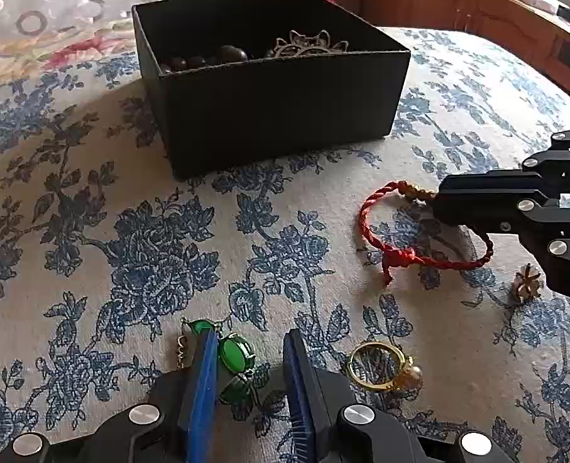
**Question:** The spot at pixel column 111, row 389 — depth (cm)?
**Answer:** 11.3 centimeters.

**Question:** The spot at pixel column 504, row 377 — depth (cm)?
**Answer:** 12.7 centimeters.

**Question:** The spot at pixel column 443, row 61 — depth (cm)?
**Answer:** 32.2 centimeters.

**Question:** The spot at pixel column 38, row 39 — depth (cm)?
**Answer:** 103.4 centimeters.

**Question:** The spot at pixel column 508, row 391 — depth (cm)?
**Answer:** 12.3 centimeters.

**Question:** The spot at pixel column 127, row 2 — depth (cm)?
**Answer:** 164.1 centimeters.

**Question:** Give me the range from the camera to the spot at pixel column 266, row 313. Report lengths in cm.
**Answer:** Looks like 13.9 centimeters.

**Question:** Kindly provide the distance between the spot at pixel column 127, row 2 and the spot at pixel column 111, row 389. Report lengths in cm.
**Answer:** I get 211.4 centimeters.

